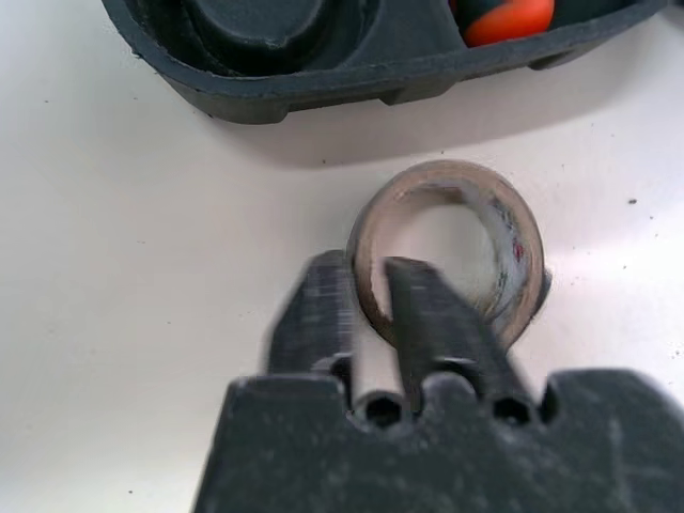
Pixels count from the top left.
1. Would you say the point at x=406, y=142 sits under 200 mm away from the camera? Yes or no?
Yes.
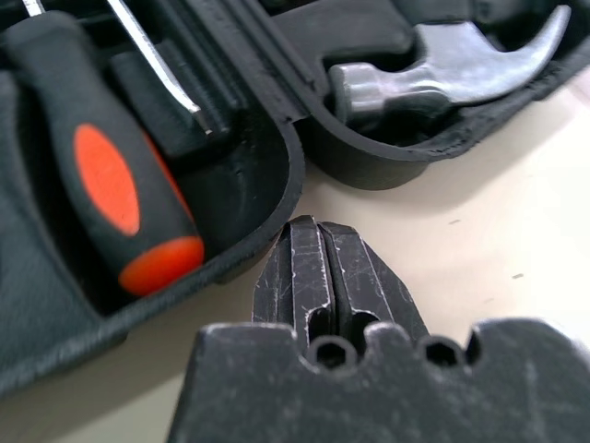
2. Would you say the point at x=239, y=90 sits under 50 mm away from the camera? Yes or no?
No.
